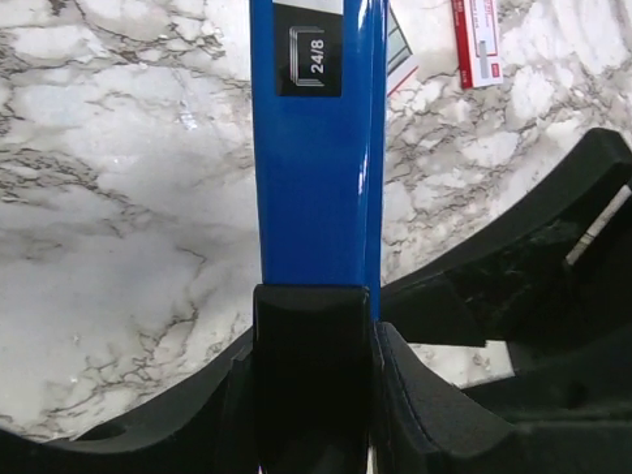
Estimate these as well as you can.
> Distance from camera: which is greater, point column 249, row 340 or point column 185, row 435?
My answer is point column 249, row 340.
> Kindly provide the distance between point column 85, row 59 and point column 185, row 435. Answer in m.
Roughly 0.202 metres in a straight line.
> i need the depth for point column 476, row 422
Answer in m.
Maybe 0.073 metres.
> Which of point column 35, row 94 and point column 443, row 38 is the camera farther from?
That's point column 443, row 38.
